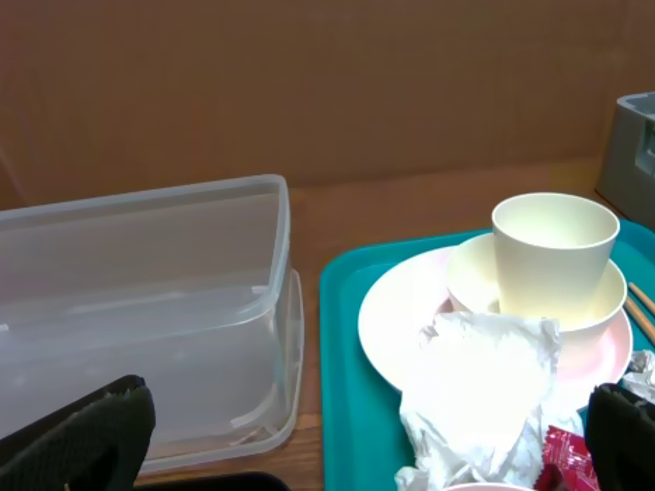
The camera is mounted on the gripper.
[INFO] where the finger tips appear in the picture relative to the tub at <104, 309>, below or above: below
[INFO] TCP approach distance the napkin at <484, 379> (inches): 5
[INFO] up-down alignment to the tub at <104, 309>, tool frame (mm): 163 down
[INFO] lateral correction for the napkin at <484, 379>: right
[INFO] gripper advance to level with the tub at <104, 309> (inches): 11
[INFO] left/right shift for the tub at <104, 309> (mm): 240 to the left
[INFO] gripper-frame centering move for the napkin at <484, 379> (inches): 2 to the right / 4 down
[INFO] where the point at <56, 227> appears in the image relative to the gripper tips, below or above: above
